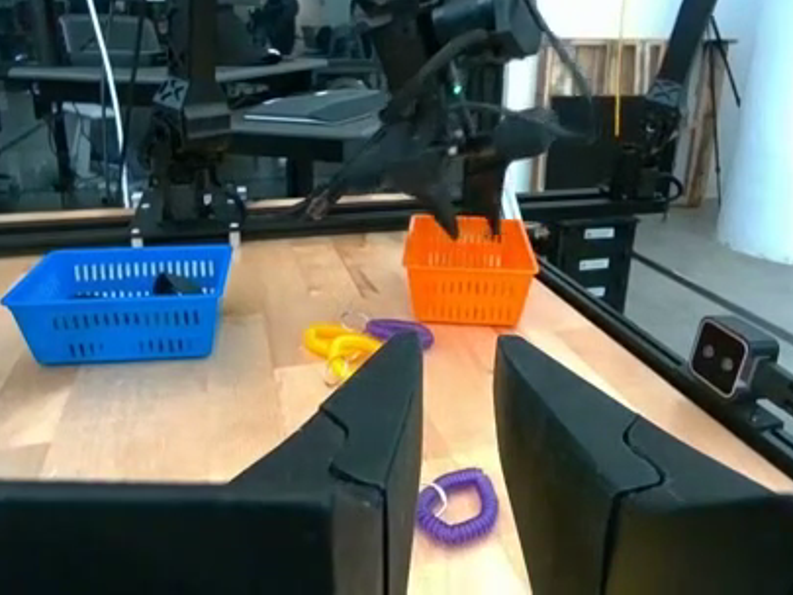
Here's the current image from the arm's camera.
**Question:** Quick check: width of the blue tray at pixel column 128, row 323? Give it in cm. A rough figure will do. Format: JSON
**Answer:** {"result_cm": 14}

**Question:** Find the real distance, not the image one, between the blue tray at pixel column 128, row 323 and the orange tray at pixel column 472, row 273. Give it in cm. A rough figure will do. Format: JSON
**Answer:** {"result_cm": 27}

